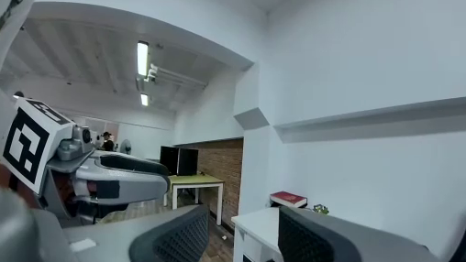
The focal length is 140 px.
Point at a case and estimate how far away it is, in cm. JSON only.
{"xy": [288, 200], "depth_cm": 99.4}
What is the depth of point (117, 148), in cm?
418.8
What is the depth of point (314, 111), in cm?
90.6
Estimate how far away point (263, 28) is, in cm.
138.0
